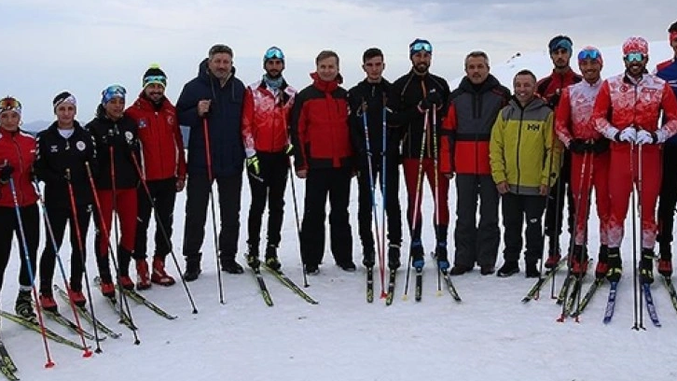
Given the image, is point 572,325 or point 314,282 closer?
point 572,325

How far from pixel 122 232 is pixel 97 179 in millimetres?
561

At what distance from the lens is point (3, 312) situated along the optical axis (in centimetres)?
707

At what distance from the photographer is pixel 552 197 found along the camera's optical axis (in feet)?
22.1

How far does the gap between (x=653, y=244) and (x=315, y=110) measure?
3313 millimetres

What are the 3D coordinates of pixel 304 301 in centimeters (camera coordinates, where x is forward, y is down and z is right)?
(662, 100, -30)

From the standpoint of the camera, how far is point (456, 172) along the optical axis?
266 inches

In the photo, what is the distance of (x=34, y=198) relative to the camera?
641 centimetres

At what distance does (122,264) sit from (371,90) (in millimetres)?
2873

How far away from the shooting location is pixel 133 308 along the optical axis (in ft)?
22.4

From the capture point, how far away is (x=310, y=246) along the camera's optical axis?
730 centimetres

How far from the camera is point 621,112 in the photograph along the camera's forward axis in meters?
5.71

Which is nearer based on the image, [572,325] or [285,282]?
[572,325]

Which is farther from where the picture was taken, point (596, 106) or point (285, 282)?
point (285, 282)

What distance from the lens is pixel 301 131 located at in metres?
6.96

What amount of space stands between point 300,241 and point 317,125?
1.20 meters

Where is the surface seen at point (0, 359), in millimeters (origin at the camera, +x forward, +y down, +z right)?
(5876, 1295, -2592)

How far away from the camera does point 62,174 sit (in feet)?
20.9

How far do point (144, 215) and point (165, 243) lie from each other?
48cm

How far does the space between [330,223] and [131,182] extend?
196cm

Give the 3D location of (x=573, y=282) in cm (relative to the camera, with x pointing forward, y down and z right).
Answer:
(641, 84, 215)
